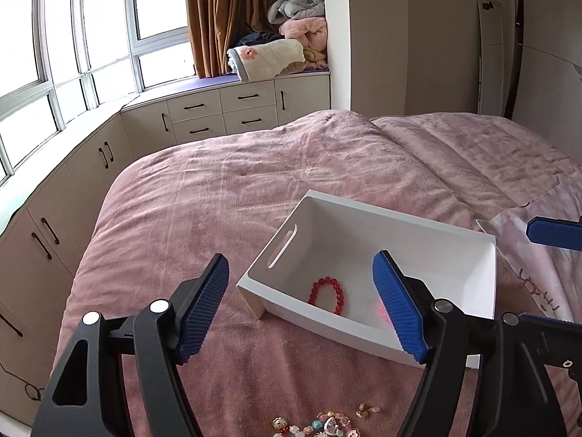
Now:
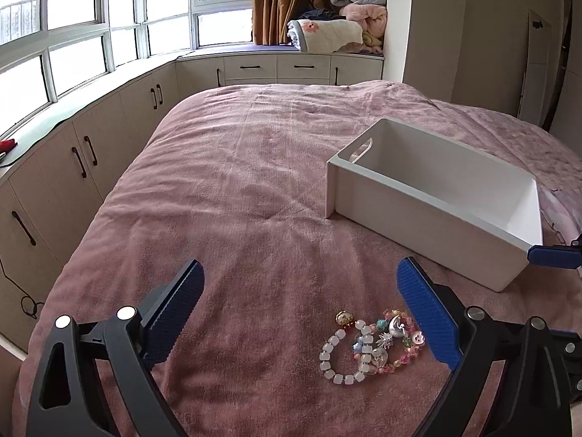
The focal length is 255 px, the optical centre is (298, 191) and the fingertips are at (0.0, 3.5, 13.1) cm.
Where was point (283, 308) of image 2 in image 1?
[225, 419]
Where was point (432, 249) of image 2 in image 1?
[370, 345]
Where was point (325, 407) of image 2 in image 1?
out of view
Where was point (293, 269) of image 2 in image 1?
[228, 383]
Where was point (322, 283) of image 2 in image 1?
[256, 394]
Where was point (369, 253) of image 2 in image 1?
[301, 357]
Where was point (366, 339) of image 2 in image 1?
out of view
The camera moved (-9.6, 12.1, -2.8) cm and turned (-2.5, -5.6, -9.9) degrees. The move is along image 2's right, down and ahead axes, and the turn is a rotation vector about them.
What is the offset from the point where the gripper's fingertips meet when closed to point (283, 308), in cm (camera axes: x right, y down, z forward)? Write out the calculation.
Match in image 1: (225, 419)
Lens distortion: too large to triangulate
Depth: about 25.1 cm
Right of the camera: about -1.5 cm
Down from the camera: about 12.5 cm
From the fingertips = (right, down, depth) - fingertips = (-1.5, 12.5, 25.1) - (0.0, 3.5, 13.1) = (-1.5, 9.0, 12.0) cm
Between the fingers? no
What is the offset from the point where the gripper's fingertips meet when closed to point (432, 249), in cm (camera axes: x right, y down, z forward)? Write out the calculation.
Match in image 1: (370, 345)
Lens distortion: too large to triangulate
Depth: about 28.8 cm
Right of the camera: about 17.2 cm
Down from the camera: about 7.5 cm
From the fingertips = (right, down, depth) - fingertips = (17.2, 7.5, 28.8) - (0.0, 3.5, 13.1) = (17.2, 4.0, 15.7) cm
Between the fingers? no
